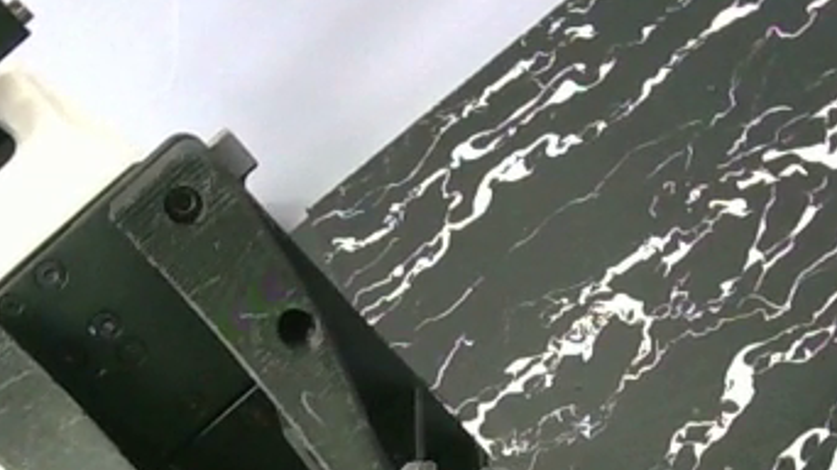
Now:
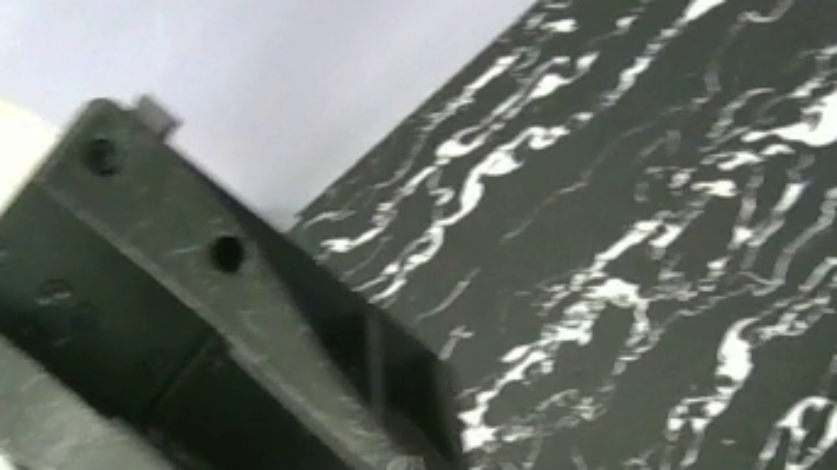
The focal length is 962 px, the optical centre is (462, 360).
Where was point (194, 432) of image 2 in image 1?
moved
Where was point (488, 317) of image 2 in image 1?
[492, 325]
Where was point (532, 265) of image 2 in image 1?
[539, 276]
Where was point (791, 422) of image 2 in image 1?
[793, 452]
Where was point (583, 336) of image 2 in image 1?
[586, 351]
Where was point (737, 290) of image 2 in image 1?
[746, 313]
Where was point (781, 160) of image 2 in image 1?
[798, 181]
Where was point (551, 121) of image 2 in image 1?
[567, 128]
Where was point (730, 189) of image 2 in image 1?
[743, 209]
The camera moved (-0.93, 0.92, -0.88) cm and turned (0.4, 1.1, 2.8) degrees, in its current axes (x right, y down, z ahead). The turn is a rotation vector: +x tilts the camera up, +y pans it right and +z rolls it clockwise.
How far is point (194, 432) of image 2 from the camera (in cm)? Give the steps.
Match in image 1: it moved, so can't triangulate
Estimated depth: about 22.1 cm
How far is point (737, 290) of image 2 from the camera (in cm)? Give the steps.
Match in image 1: (746, 313)
Lens distortion: small
Without the rotation = (746, 313) rotated by (-0.4, -1.1, -2.8) degrees = (723, 307)
Disparity in y = 307 - 290 = 17 px
Pixels from centre = 307 - 360 = -53 px
Depth = (focal length * move down - pixels from centre * move ahead) / disparity = (962 * 0.92 - (-53) * (-0.88)) / 17 = (885.04 - 46.64) / 17 = 838.4 / 17 = 49.3 cm
